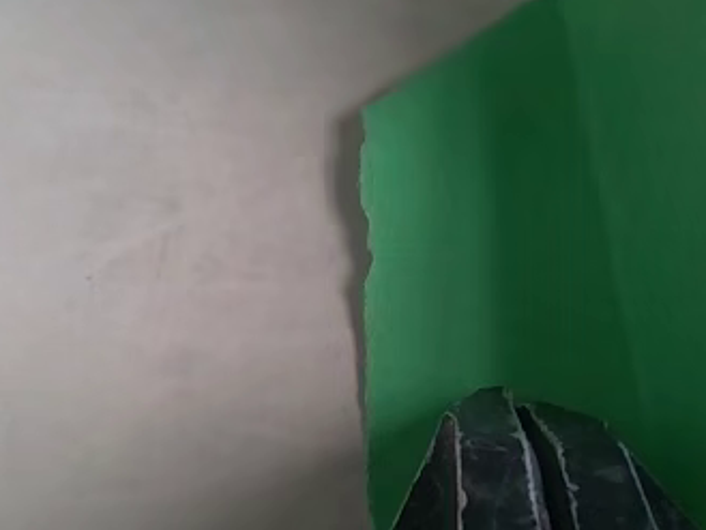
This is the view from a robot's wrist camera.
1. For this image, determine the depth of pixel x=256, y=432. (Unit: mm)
98 millimeters
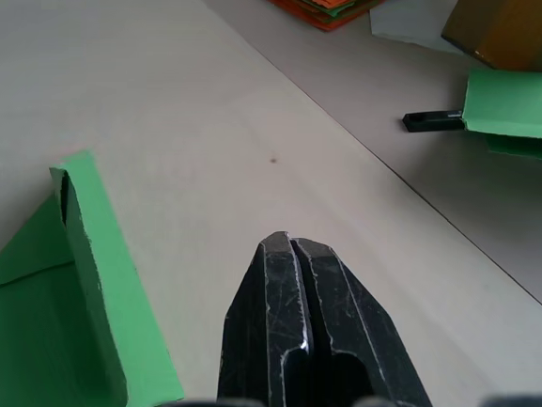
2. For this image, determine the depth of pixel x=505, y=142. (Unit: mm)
219 millimeters
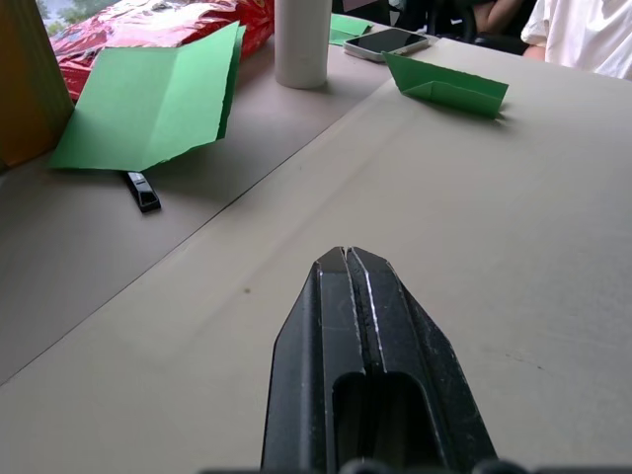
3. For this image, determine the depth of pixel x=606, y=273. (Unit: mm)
259 millimeters
